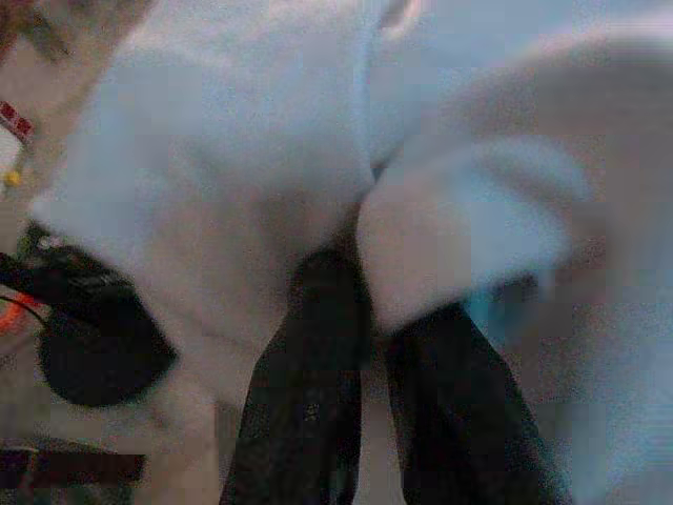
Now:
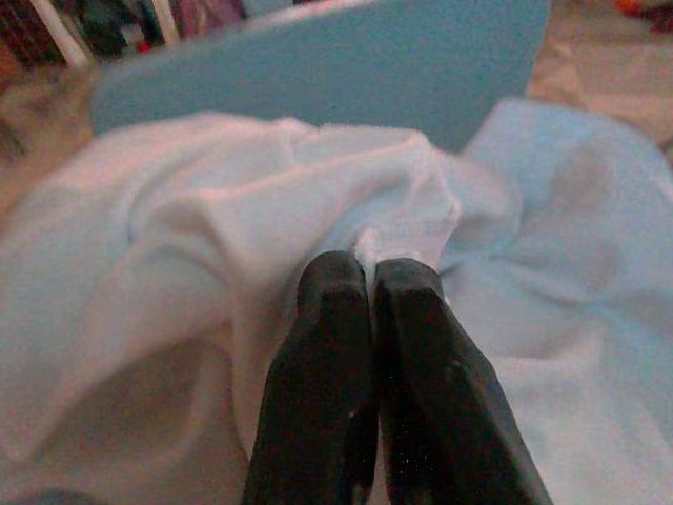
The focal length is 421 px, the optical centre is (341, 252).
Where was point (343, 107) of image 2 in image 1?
out of view
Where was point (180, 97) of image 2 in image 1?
out of view
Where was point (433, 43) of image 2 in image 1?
out of view
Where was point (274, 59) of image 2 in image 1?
out of view
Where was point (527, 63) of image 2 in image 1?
out of view
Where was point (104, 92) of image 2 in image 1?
out of view
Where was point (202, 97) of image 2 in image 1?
out of view
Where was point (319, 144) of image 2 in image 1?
out of view
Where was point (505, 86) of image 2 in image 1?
out of view
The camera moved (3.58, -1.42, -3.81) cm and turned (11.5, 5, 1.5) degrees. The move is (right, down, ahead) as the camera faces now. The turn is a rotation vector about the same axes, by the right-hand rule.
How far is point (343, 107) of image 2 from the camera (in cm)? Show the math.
Match in image 1: out of view, so can't triangulate
Depth ≈ 34.7 cm
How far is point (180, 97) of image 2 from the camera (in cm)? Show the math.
Match in image 1: out of view, so can't triangulate
Depth ≈ 30.6 cm
